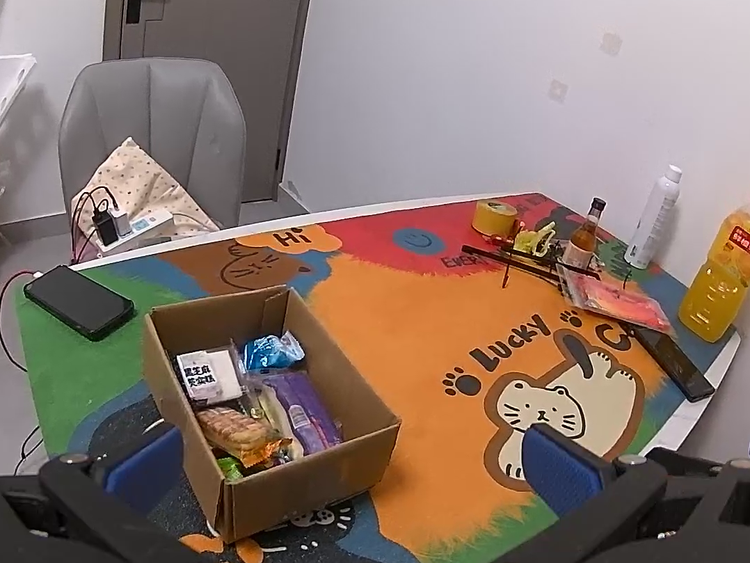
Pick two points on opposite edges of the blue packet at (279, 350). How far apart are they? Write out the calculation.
Physical size ≈ 6.1 cm
Endpoints: (243, 358), (301, 346)
Apparent size = √((301 - 243)² + (358 - 346)²) = 59 px
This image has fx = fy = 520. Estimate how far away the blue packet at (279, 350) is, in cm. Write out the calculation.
Depth = focal length × physical size / apparent size = 520 × 6.1 / 59 = 53.8 cm
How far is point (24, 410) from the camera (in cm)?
126.1
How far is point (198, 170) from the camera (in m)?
1.257
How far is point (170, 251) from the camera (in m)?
0.737
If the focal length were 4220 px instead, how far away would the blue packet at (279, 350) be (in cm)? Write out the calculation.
Depth = focal length × physical size / apparent size = 4220 × 6.1 / 59 = 436.3 cm
